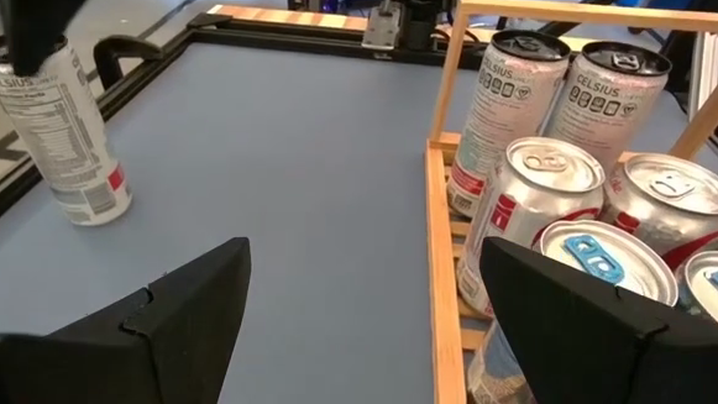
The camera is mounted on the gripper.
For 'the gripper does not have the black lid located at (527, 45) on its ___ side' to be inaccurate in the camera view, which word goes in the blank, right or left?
Right
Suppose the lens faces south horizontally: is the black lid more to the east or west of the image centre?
West
